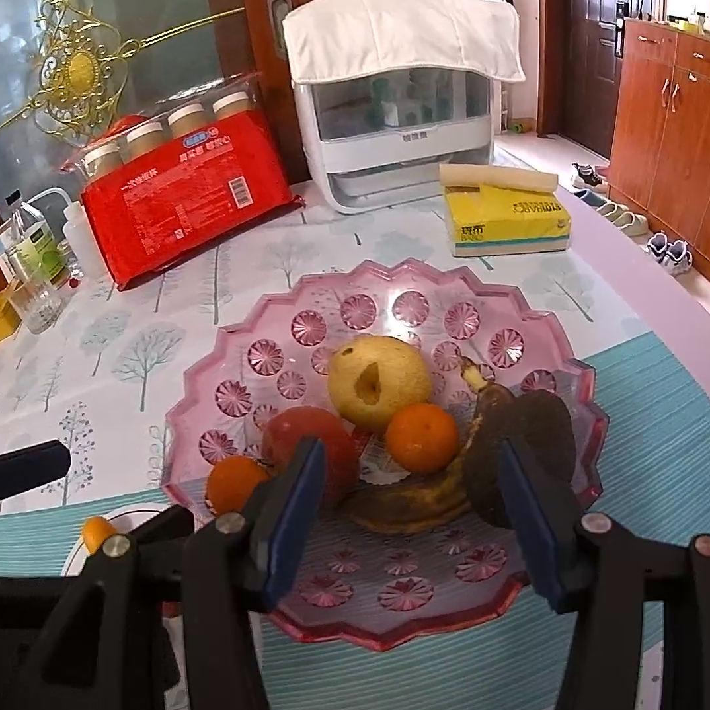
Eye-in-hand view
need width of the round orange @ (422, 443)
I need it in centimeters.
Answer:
4.5
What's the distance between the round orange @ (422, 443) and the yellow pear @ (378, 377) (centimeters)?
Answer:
5.7
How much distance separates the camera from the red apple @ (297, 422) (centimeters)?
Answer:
22.9
